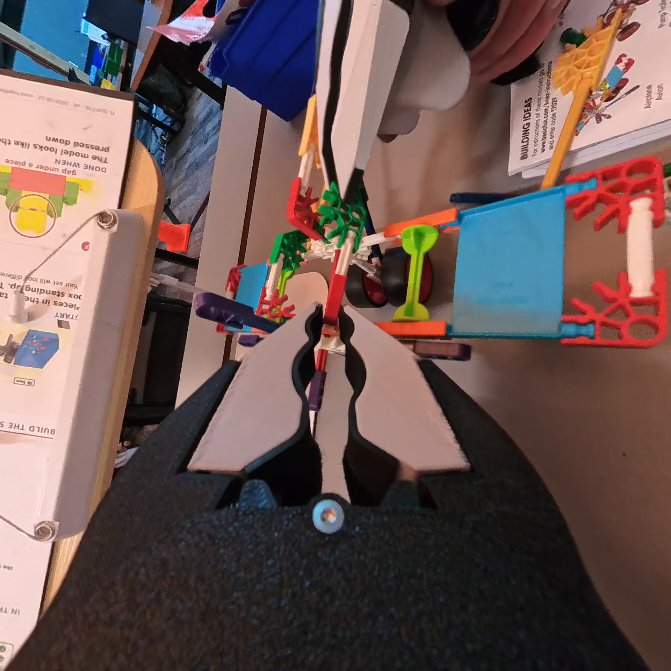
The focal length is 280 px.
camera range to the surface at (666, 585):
12 centimeters
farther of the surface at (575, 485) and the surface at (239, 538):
the surface at (575, 485)
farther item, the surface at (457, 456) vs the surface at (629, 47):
the surface at (629, 47)
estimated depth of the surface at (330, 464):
26 centimeters
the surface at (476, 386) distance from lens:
18 centimeters
